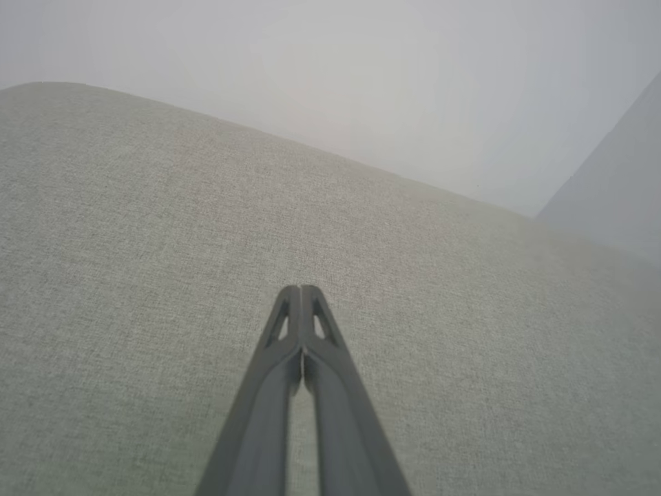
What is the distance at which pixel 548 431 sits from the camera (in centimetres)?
23.0

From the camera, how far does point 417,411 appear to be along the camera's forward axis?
0.682 ft

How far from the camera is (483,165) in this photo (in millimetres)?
705

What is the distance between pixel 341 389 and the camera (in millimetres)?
68

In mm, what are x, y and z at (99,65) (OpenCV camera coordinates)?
(-406, -322, 539)

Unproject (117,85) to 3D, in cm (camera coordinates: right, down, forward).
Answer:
(-38.5, -29.4, 56.2)

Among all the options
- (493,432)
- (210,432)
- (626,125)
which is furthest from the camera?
(626,125)

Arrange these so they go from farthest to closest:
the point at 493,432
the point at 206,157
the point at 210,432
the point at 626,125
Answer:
the point at 626,125, the point at 206,157, the point at 493,432, the point at 210,432

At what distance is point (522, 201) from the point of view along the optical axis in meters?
0.765

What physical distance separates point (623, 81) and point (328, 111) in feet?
1.751

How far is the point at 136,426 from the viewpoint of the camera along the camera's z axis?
0.153 metres

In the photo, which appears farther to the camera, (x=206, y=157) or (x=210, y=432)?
(x=206, y=157)

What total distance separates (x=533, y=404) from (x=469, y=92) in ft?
1.799

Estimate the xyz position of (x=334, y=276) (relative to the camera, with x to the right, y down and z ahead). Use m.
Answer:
(0.003, 0.021, 0.256)

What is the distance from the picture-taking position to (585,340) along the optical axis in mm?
307

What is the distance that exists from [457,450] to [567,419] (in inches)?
3.86

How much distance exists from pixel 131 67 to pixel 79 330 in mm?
565

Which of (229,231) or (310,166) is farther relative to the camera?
(310,166)

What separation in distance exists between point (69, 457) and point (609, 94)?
2.865 feet

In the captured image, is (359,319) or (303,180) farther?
(303,180)

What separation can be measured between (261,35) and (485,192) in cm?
54.6

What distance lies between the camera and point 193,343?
0.187 meters

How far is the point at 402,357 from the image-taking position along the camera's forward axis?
0.229 metres
